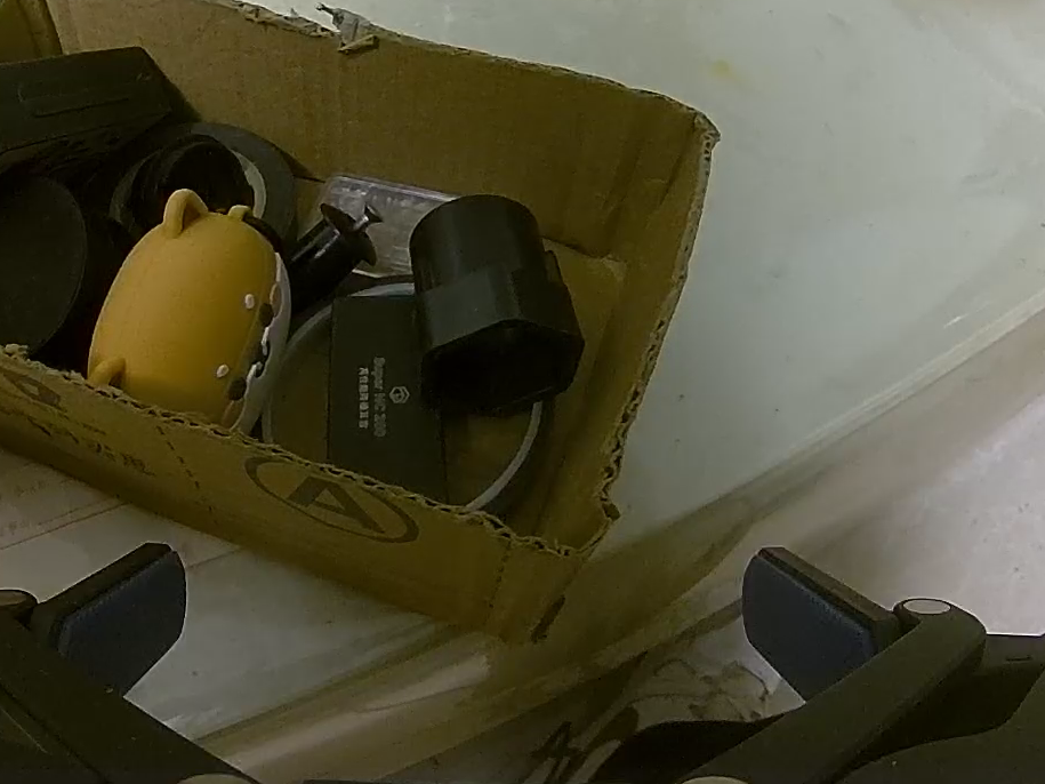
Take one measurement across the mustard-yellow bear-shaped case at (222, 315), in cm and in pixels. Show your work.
Physical size: about 4.8 cm
Edge pixels: (117, 275), (286, 339)
Size in the image = sqrt((286 - 117)^2 + (339 - 275)^2) = 181 px
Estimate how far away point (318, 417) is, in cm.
24.2
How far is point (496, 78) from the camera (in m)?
0.240
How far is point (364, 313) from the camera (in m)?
0.251
